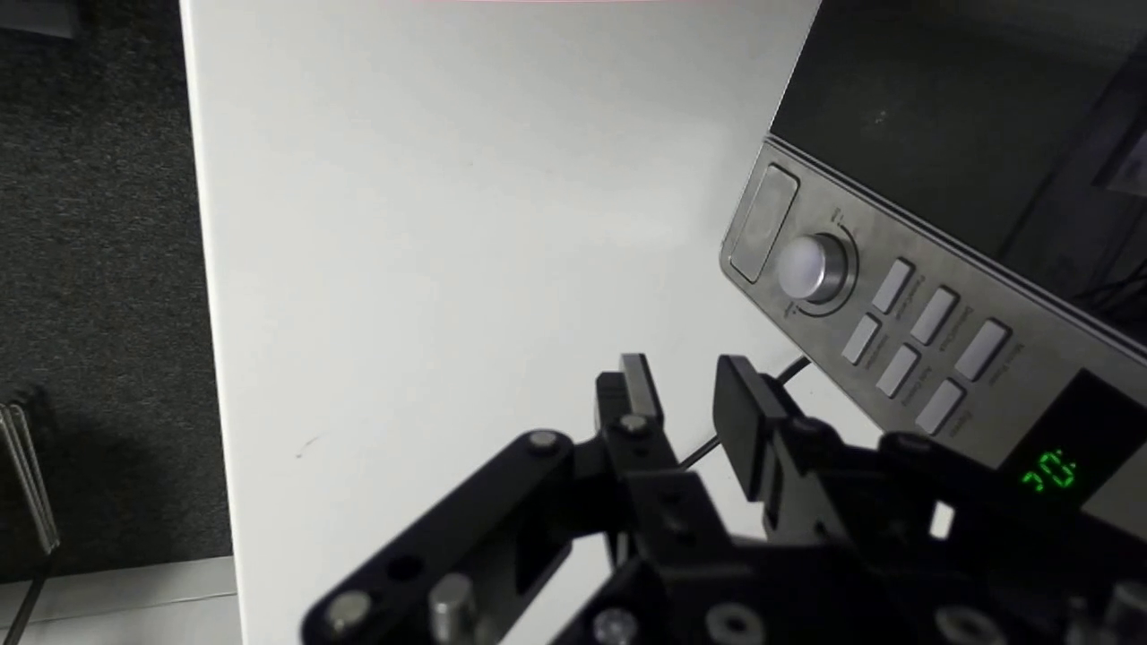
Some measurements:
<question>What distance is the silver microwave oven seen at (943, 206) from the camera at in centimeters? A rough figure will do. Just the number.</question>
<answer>23</answer>
